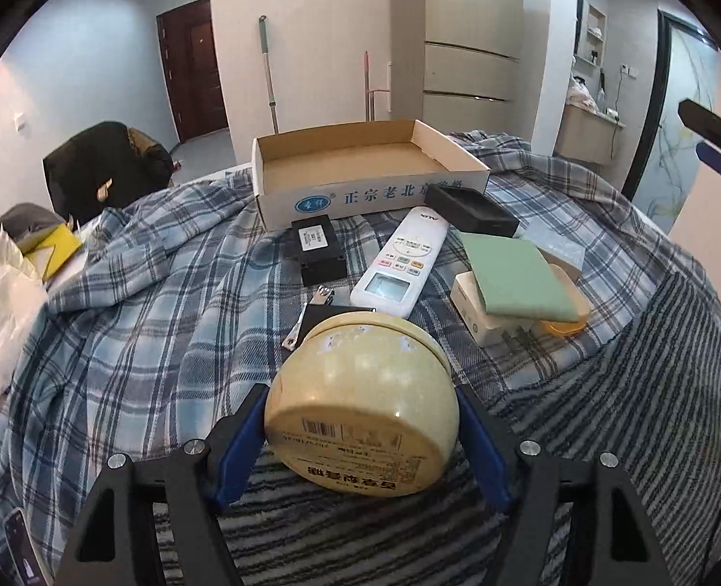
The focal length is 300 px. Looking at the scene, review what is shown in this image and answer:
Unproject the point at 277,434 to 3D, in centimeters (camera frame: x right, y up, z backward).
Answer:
(-2.7, -4.5, -8.4)

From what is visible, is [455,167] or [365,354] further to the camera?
[455,167]

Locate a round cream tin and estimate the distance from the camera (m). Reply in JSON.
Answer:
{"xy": [363, 404], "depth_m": 0.074}

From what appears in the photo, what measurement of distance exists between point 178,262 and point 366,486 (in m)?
0.26

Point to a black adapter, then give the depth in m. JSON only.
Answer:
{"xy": [320, 248], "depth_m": 0.220}

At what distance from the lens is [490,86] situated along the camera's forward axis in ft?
3.48

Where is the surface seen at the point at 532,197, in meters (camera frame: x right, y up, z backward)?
(0.224, 0.128, -0.325)

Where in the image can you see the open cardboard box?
(358, 178)

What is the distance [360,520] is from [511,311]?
13.2 cm

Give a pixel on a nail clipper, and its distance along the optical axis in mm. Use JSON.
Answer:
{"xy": [322, 296], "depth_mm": 197}

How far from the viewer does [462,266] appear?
22.9cm

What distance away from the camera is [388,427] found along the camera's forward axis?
2.91 inches

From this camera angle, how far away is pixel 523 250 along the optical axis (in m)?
0.21

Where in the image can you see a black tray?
[473, 209]

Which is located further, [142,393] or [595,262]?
[595,262]

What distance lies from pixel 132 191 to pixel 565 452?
1.53m

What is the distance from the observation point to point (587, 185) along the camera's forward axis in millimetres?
301

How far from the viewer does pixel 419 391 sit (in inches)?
3.16

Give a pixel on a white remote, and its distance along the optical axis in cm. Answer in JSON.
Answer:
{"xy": [401, 262], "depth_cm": 20.7}

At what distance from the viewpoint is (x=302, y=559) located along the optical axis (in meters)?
0.08

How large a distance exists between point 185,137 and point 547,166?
4526 mm

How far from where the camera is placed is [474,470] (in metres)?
0.08

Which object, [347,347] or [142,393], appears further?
[142,393]
